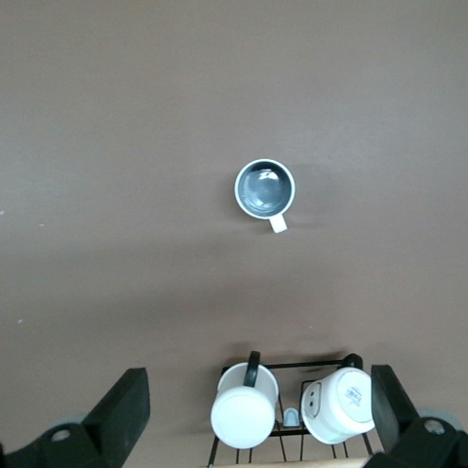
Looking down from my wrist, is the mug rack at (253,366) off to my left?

yep

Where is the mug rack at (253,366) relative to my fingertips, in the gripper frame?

3.2 cm to the left, 17.1 cm down, 36.1 cm forward

